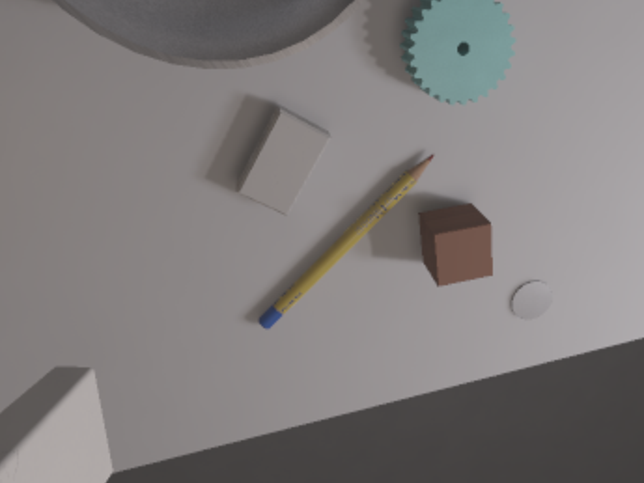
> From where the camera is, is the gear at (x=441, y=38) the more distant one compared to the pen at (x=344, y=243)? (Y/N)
N
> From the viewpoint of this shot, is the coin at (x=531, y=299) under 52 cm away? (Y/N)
Y
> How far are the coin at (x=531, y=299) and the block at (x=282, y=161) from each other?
16.7 cm
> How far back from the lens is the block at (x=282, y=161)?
28.0 cm
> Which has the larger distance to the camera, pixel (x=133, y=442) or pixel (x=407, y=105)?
pixel (x=133, y=442)
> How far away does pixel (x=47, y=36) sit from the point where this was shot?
26.2 cm
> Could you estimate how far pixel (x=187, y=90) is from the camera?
27.6 cm
